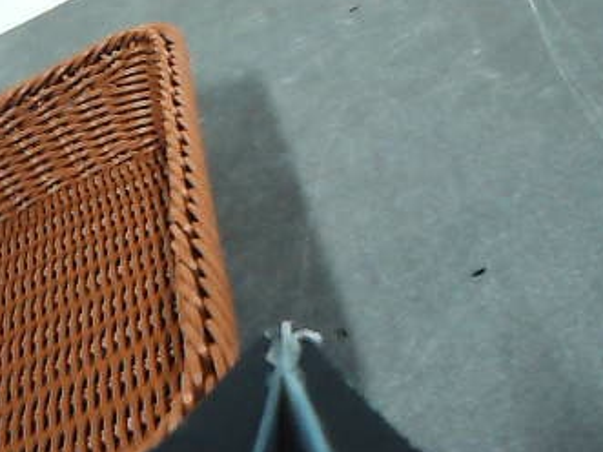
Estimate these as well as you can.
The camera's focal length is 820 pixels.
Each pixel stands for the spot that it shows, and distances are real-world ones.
[request] how far is it pixel (x=144, y=13) to pixel (x=132, y=121)
Roughly is fine. Tell me briefly.
[reply] Straight-line distance, pixel (x=144, y=13) to pixel (x=132, y=121): 9 inches.
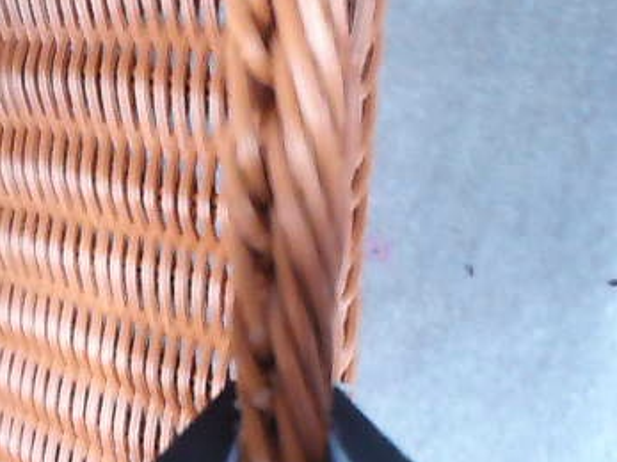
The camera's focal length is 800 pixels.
[request] how far is it pixel (x=194, y=281) to pixel (x=452, y=178)
Roughly is fine. Tell me briefly.
[reply] Straight-line distance, pixel (x=194, y=281) to pixel (x=452, y=178): 6 inches.
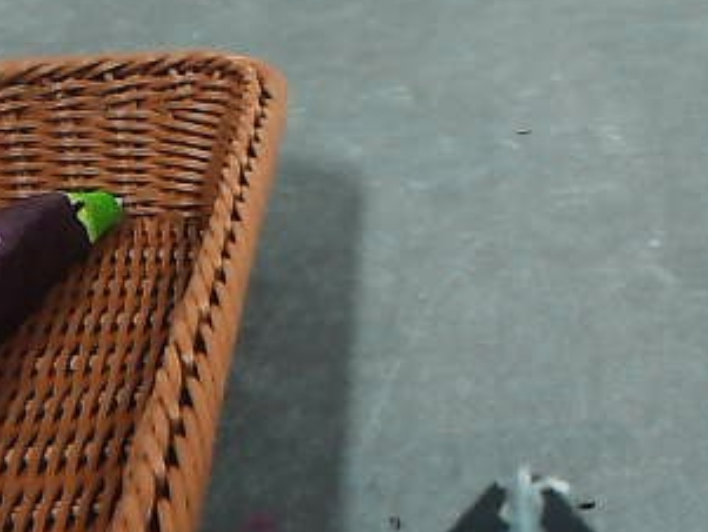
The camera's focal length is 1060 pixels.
[request] how far is it pixel (x=396, y=17) to pixel (x=175, y=234)
Roughly is fine. Tell me briefly.
[reply] Straight-line distance, pixel (x=396, y=17) to pixel (x=175, y=234): 11 inches.
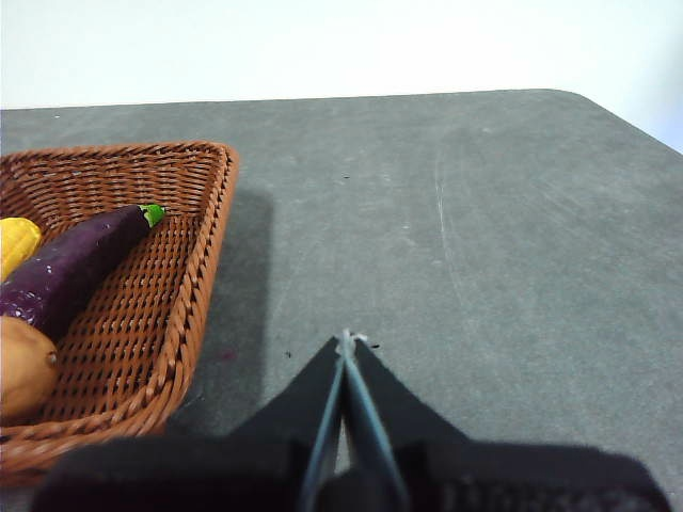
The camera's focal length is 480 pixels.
[request] how far is it pixel (x=442, y=230) to pixel (x=488, y=492)
Roughly is fine. Tell me briefly.
[reply] Straight-line distance, pixel (x=442, y=230) to pixel (x=488, y=492): 14 inches.
